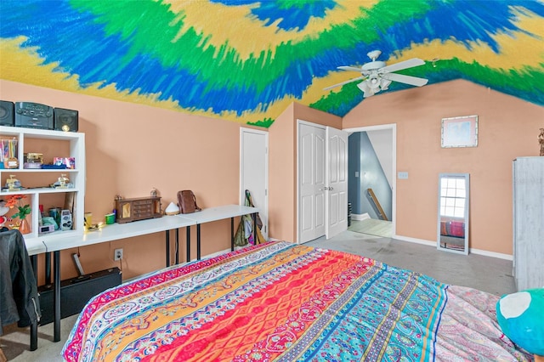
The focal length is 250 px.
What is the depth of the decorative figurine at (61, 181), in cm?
222.3
